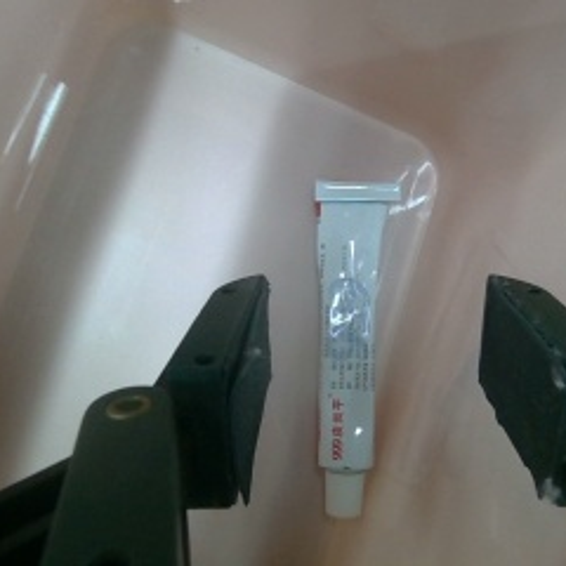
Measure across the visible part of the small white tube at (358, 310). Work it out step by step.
True size ≈ 13.0 cm
Edge pixels: (358, 182), (358, 515)
Size in pixels = 515 − 182 = 333 px
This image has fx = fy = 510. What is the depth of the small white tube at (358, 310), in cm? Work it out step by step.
Depth = focal length × true size / size in pixels = 510 × 13.0 / 333 = 19.9 cm
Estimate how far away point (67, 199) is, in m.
0.184
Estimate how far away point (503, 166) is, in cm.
18.4
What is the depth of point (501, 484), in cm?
13.7
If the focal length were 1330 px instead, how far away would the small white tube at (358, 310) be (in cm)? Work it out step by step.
Depth = focal length × true size / size in pixels = 1330 × 13.0 / 333 = 51.9 cm
